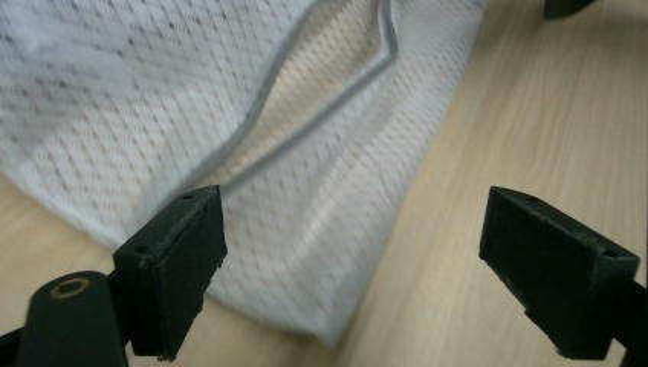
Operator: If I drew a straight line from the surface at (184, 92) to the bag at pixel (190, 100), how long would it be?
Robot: 0.006 m
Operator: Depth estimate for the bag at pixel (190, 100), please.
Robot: Approximately 0.179 m.
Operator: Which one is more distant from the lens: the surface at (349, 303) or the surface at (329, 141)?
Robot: The more distant is the surface at (329, 141).
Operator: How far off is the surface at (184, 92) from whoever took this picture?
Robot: Its depth is about 0.181 m.
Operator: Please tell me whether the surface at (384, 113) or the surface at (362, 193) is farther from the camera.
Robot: That would be the surface at (384, 113).
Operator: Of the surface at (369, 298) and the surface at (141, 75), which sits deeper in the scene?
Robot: The surface at (141, 75) is farther.
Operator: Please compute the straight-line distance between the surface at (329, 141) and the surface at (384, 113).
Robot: Around 0.039 m.
